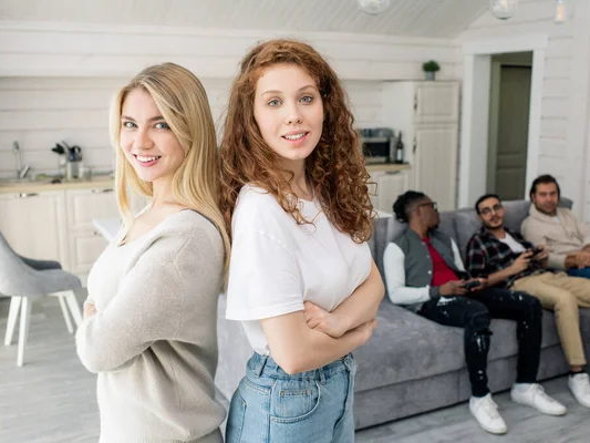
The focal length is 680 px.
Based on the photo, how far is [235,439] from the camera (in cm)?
137

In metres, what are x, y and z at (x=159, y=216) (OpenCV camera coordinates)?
(-0.27, -0.01, 1.36)

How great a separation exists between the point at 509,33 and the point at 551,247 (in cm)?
293

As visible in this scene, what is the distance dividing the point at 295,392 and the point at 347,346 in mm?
140

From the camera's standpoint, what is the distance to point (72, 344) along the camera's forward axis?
4.37m

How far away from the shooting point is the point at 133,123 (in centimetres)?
135

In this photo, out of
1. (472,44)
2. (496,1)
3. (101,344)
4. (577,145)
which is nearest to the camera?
(101,344)

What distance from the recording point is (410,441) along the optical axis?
10.1 feet

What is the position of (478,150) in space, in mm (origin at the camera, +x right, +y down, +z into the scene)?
(1918, -745, 7032)

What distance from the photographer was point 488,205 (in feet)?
13.0

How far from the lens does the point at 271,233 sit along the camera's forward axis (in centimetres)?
124

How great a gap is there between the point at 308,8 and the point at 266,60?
5.12 m

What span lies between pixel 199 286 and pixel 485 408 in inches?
92.5

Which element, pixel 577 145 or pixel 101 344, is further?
pixel 577 145

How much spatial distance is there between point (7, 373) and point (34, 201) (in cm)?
190

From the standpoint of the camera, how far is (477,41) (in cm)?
676

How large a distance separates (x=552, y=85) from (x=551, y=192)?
6.62ft

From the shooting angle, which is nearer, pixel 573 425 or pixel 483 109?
pixel 573 425

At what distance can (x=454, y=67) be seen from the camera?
7130 mm

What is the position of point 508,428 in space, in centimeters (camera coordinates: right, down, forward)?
(101, 98, 318)

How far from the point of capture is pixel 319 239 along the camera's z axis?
4.44 ft

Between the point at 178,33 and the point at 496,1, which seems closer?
the point at 496,1

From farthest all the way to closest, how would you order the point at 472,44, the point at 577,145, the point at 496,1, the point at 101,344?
1. the point at 472,44
2. the point at 577,145
3. the point at 496,1
4. the point at 101,344
